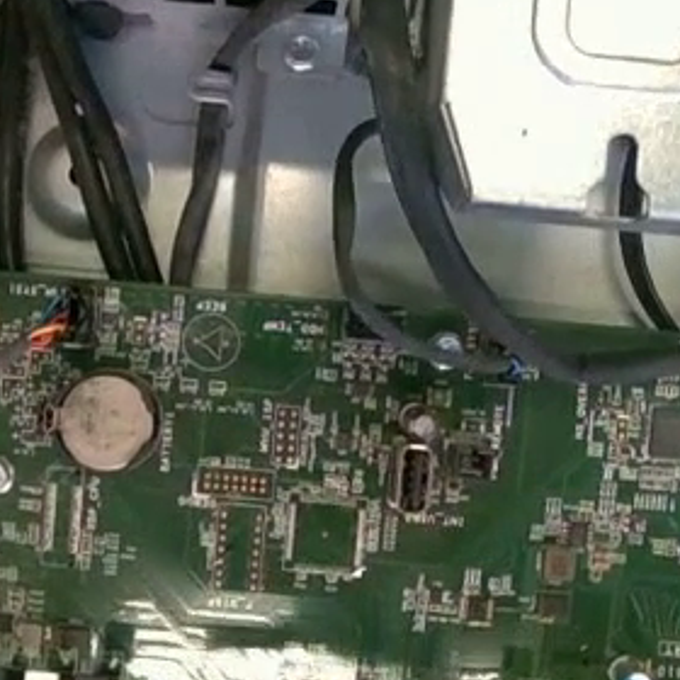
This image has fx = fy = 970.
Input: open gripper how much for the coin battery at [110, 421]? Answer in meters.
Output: roughly 0.020 m
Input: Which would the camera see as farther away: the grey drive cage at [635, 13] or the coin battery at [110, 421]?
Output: Probably the coin battery.
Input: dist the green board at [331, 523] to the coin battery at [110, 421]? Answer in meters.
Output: I get 0.052 m.
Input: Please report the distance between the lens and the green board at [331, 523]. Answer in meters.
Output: The green board at [331, 523] sits about 0.210 m away.
